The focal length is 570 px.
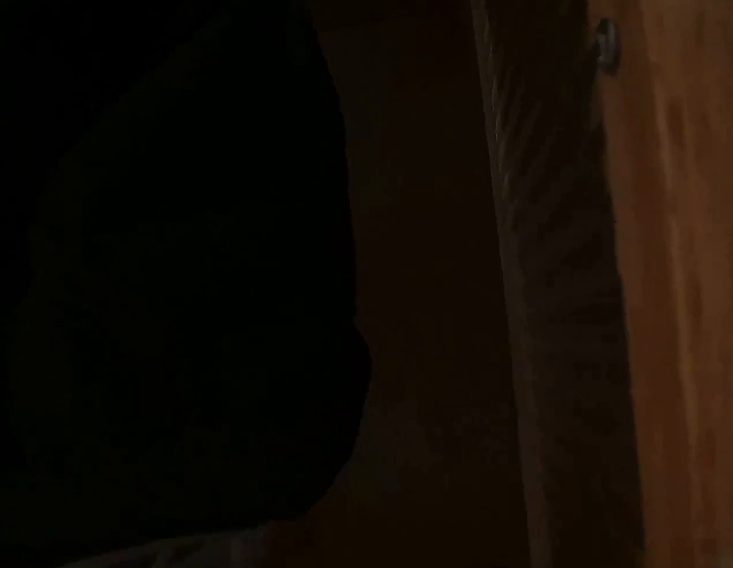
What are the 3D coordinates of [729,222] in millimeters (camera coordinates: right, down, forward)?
(37, -7, 54)

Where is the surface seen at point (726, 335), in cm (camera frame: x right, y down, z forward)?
(3.7, 0.5, 5.3)

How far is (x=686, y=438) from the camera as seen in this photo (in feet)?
0.177

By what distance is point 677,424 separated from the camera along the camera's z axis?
0.055 metres

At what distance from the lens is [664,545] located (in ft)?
0.182

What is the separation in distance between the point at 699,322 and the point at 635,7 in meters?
0.035

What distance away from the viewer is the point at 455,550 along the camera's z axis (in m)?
0.328

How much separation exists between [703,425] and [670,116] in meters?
0.033

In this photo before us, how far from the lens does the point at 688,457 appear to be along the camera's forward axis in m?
0.054

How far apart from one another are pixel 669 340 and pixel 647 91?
1.06 inches

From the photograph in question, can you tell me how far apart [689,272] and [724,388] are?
0.042 ft

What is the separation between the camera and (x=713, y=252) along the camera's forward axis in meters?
0.054

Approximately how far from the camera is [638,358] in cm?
5.9

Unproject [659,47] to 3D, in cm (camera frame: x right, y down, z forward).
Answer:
(3.1, -2.6, 5.7)

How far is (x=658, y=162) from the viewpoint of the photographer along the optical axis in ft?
0.187

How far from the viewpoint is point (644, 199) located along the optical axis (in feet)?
0.192
